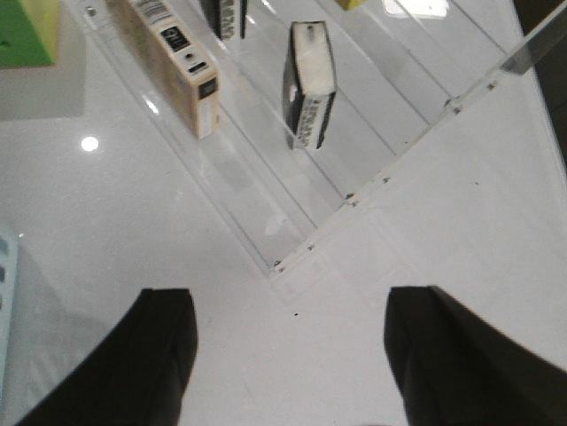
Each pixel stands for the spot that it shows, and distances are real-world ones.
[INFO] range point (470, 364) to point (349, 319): 11.6 in.
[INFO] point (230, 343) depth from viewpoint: 13.8 in.
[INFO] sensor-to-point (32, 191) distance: 14.7 in.
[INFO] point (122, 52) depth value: 17.0 in.
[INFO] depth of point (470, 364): 3.3 in.
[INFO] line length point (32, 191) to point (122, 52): 6.3 in.
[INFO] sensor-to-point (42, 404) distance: 2.9 in.
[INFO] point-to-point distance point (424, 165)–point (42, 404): 16.2 in.
